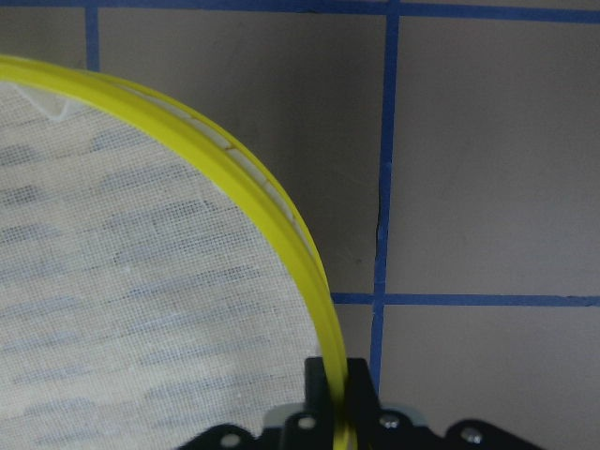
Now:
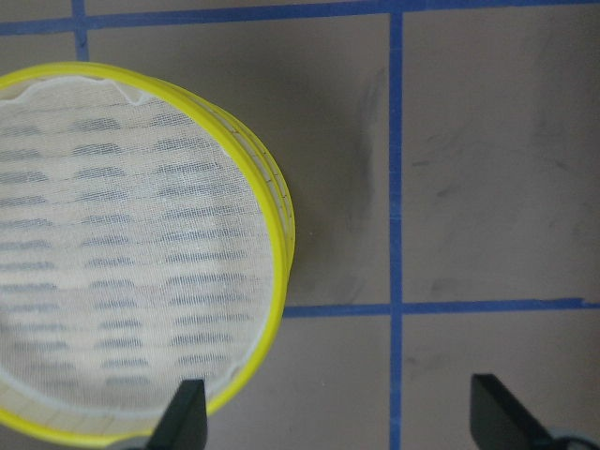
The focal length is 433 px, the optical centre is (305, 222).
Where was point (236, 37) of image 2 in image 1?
out of view
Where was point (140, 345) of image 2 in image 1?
out of view
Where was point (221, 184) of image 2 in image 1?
moved
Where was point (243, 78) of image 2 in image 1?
out of view
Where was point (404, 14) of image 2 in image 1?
[98, 9]
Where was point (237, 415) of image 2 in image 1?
out of view
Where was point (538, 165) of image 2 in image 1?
hidden
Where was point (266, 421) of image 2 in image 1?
out of view
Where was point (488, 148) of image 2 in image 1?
hidden
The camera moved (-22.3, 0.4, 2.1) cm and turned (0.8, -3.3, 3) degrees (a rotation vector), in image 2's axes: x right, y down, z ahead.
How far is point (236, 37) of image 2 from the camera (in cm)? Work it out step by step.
Same point in image 1: out of view, so can't triangulate
Estimated depth ~ 33.0 cm
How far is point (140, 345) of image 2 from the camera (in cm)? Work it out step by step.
Same point in image 1: out of view, so can't triangulate
Estimated depth ~ 27.7 cm
